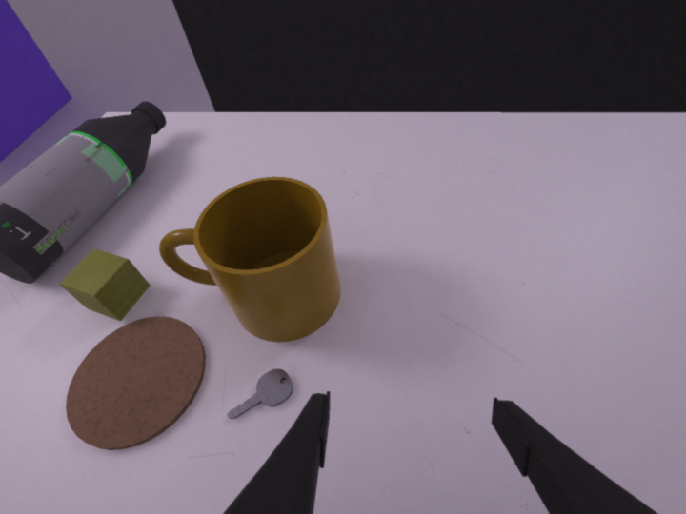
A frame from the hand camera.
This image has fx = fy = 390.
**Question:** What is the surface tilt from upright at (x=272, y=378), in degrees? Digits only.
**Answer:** 90

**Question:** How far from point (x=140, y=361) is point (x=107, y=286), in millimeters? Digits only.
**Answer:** 56

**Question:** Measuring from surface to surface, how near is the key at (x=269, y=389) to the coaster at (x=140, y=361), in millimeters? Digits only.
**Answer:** 26

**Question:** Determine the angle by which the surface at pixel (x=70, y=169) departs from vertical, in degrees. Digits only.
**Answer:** 48

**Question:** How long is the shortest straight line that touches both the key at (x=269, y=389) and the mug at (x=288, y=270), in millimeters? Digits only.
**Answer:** 20

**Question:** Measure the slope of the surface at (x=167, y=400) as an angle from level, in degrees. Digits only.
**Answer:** 0

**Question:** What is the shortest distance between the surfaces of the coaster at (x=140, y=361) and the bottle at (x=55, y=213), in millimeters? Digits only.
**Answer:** 84

